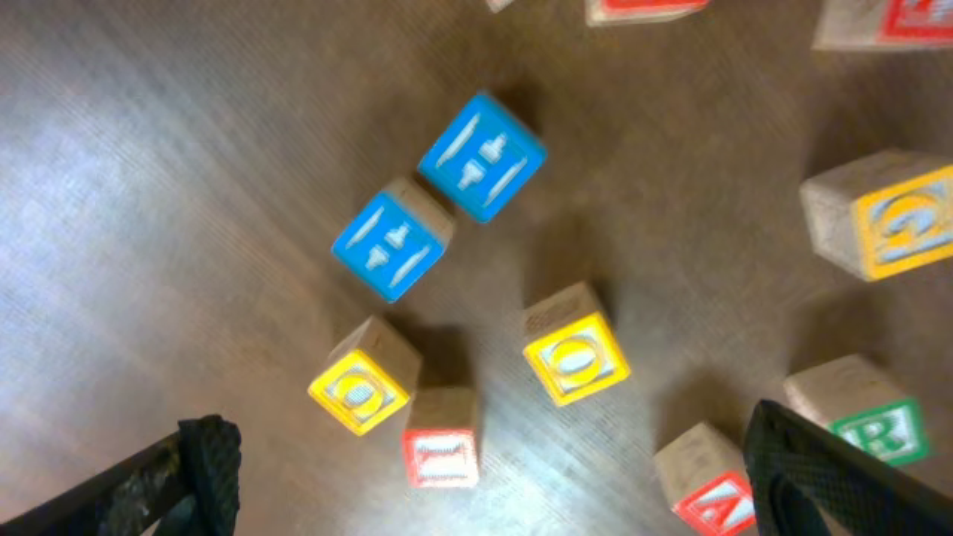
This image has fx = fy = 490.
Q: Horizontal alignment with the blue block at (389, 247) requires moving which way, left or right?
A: Left.
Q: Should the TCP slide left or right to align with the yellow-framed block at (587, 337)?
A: Right.
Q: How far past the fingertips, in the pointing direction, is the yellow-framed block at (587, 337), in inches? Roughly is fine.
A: Around 3 inches.
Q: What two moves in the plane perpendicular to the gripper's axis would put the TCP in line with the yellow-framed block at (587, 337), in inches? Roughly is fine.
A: 2 inches right and 1 inch down.
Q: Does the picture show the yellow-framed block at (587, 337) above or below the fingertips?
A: In the picture, the yellow-framed block at (587, 337) is above the fingertips.
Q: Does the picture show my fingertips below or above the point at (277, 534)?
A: In the picture, the fingertips are above the point at (277, 534).
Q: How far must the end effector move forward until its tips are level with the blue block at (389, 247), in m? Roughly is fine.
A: Around 0.08 metres.
